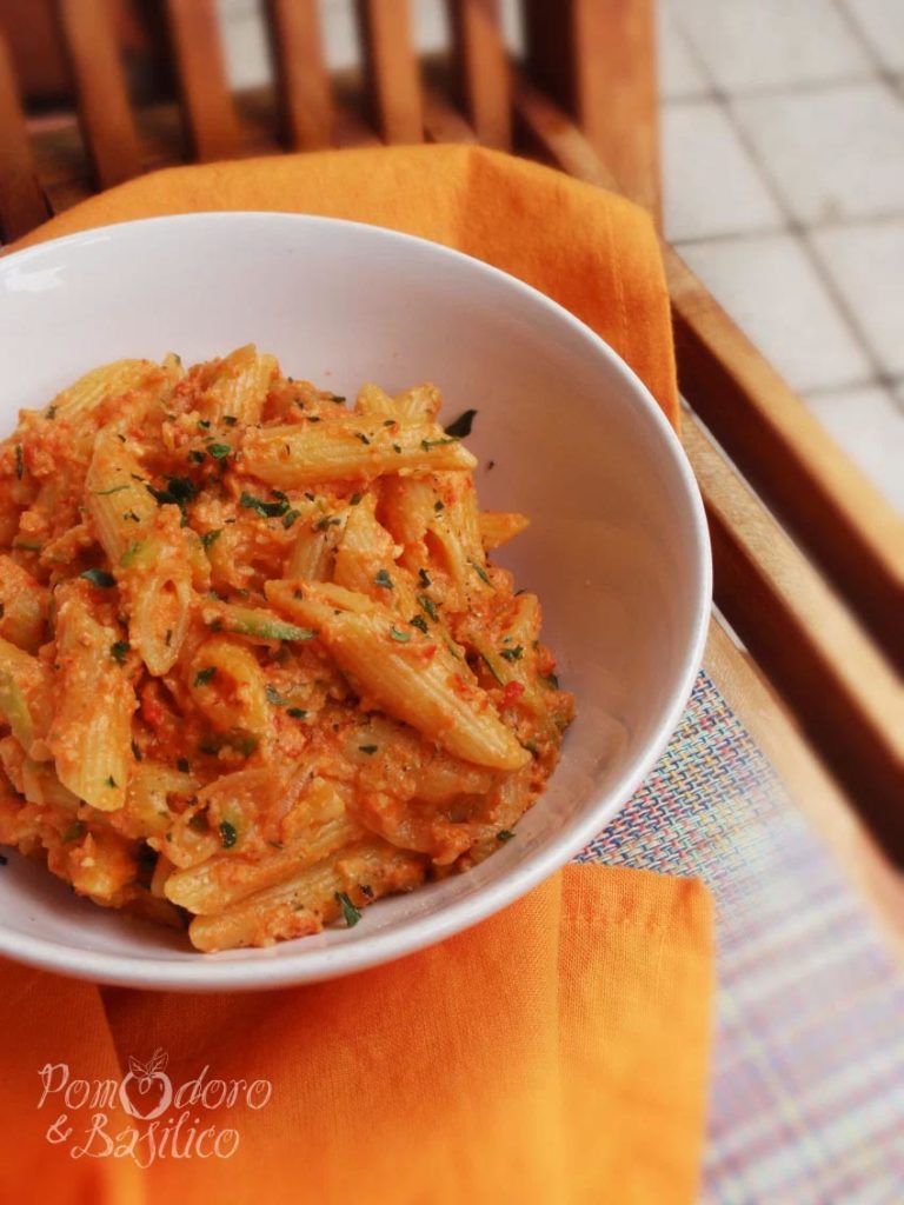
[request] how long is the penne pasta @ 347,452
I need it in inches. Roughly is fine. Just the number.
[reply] 2
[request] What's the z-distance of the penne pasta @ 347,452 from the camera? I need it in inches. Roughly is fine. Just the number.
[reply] 17
